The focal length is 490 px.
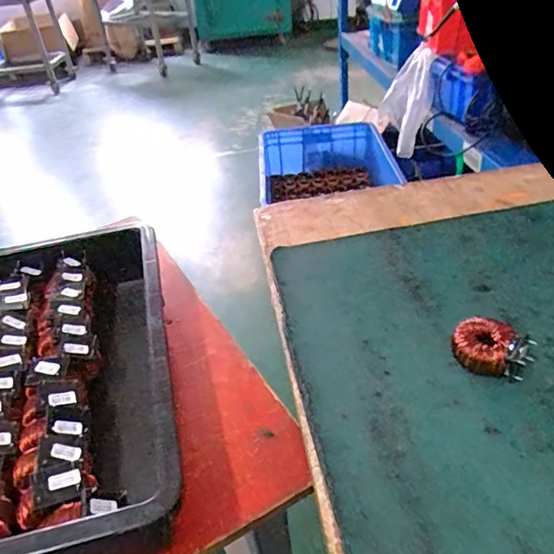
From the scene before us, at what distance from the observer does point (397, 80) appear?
150.1 centimetres

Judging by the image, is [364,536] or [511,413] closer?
[364,536]

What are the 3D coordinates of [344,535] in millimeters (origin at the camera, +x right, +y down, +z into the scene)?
(44, 168, 320)

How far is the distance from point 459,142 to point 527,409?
1.032 m

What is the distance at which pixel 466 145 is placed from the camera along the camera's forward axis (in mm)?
1203

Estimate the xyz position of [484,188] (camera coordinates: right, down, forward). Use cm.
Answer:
(27.4, -11.6, 65.2)

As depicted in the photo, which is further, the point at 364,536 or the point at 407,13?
the point at 407,13

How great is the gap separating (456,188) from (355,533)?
0.477 metres

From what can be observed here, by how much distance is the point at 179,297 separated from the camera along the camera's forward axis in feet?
1.920

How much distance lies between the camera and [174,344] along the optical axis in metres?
0.530

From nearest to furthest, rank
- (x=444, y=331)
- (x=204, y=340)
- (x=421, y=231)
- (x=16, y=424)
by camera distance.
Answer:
(x=16, y=424), (x=444, y=331), (x=204, y=340), (x=421, y=231)

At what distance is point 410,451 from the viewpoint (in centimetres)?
36.5

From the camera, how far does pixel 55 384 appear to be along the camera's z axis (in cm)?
42.1

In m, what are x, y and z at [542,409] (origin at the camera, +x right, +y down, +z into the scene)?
(0.205, 0.102, 0.381)

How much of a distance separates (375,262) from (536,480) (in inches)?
10.78

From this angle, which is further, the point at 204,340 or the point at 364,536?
the point at 204,340

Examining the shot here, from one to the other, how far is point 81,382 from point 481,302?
1.254 feet

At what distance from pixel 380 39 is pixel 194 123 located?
4.056ft

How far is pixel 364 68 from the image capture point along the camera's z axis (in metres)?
2.274

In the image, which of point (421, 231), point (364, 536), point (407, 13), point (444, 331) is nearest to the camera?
point (364, 536)

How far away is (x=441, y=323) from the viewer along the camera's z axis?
47.1 centimetres

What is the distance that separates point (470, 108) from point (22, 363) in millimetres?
1135

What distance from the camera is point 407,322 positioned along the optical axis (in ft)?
1.566
